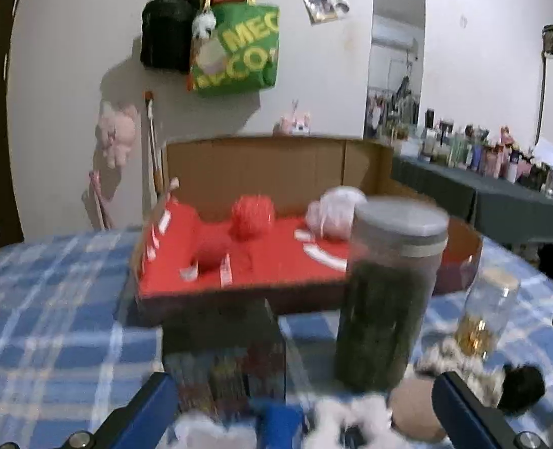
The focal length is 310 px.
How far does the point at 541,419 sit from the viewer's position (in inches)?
5.31

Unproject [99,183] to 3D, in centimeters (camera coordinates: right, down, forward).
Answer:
(-78.2, -21.6, 121.5)

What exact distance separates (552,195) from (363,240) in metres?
1.501

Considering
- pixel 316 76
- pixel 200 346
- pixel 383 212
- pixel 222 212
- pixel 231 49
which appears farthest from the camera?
pixel 316 76

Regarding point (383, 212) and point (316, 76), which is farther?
point (316, 76)

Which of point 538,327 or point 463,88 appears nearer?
point 538,327

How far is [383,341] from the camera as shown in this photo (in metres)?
0.170

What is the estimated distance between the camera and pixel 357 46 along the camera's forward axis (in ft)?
4.054

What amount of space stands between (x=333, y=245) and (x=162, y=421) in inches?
14.09

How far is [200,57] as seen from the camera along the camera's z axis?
39.85 inches

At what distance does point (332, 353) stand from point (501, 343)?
0.570 ft

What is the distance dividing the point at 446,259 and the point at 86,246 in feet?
1.719

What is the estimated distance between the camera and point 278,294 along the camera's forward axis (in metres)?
0.257

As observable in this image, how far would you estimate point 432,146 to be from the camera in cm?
127.3

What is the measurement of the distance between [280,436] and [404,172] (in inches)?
48.84

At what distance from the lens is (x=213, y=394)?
0.156 metres

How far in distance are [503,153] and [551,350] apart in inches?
52.70

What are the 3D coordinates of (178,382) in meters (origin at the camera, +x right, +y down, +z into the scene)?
(-0.056, 0.083, 0.147)

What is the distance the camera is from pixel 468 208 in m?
0.831

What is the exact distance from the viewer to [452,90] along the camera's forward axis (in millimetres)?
1359

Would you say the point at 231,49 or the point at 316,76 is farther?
the point at 316,76

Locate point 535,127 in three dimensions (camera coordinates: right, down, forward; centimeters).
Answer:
(168.8, -77.7, 148.0)

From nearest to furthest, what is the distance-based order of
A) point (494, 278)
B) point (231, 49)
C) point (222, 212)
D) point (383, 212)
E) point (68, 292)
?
point (383, 212)
point (494, 278)
point (68, 292)
point (222, 212)
point (231, 49)
